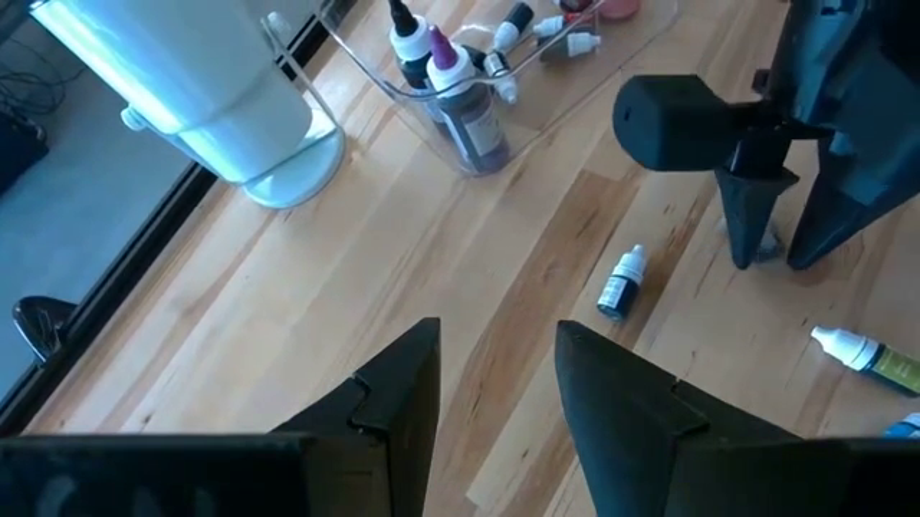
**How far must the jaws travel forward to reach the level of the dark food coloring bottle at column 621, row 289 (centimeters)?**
About 16.4 cm

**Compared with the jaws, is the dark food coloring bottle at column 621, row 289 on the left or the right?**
Right

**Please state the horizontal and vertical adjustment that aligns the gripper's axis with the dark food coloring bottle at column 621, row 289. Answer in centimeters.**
8.5 cm right, then 5.7 cm down

